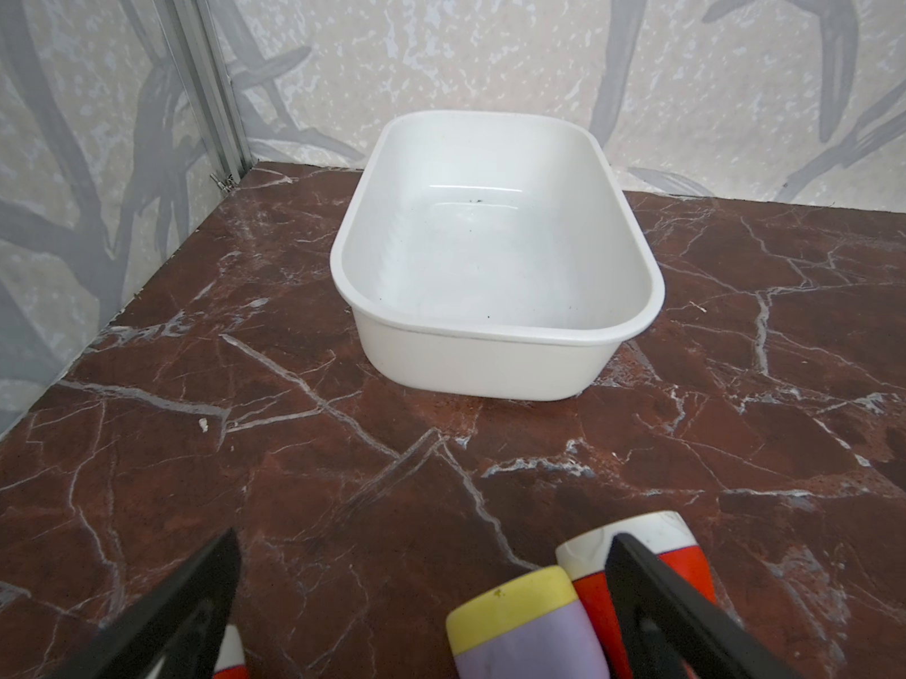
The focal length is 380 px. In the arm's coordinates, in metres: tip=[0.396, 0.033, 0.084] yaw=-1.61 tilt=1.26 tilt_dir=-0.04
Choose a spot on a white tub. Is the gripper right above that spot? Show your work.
White tub: pixel (498, 276)
Spot straight below the gripper: (420, 621)
Error right in the picture ≈ 0.059 m
Error up in the picture ≈ 0.203 m
Picture right, in the arm's axes = (cos(yaw), sin(yaw)) = (cos(-1.61), sin(-1.61)) = (-0.039, -0.999)
Picture up, in the arm's axes = (-sin(yaw), cos(yaw)) = (0.999, -0.039)
Move = error right * picture right + error up * picture up = 0.059 * (-0.039, -0.999) + 0.203 * (0.999, -0.039) = (0.200, -0.067) m
Goal = tip + move = (0.396, 0.033) + (0.200, -0.067) = (0.596, -0.034) m
Distance to move = sqrt(0.200^2 + (-0.067)^2) = 0.211 m
Lined up (within 0.02 m)? 0.211 >= 0.02, so no
